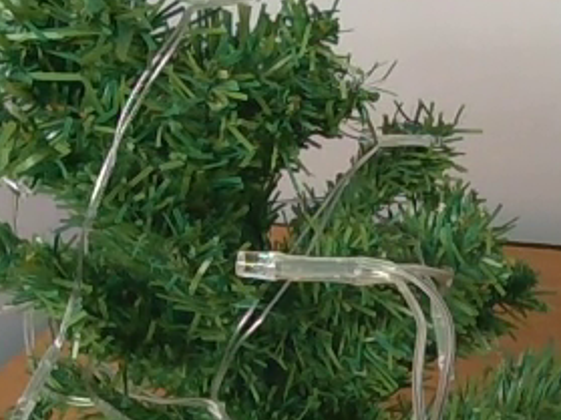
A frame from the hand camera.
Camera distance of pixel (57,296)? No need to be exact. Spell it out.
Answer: two hundred fifty-nine millimetres
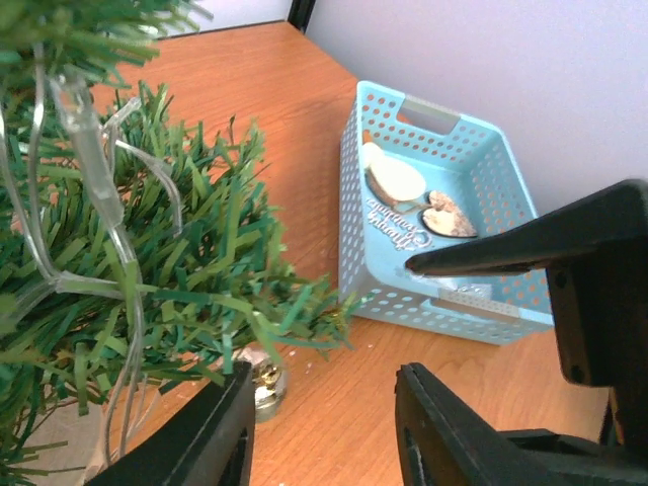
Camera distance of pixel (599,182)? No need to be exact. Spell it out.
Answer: five hundred sixty-three millimetres
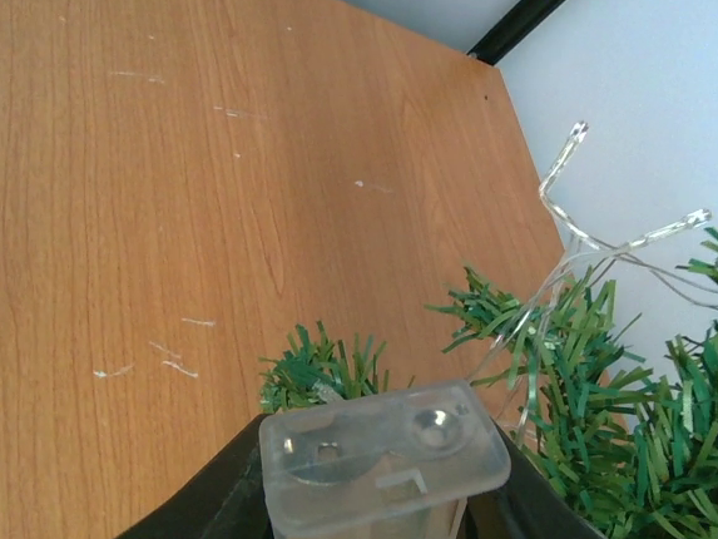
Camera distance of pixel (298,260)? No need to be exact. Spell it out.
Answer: three hundred fifty-one millimetres
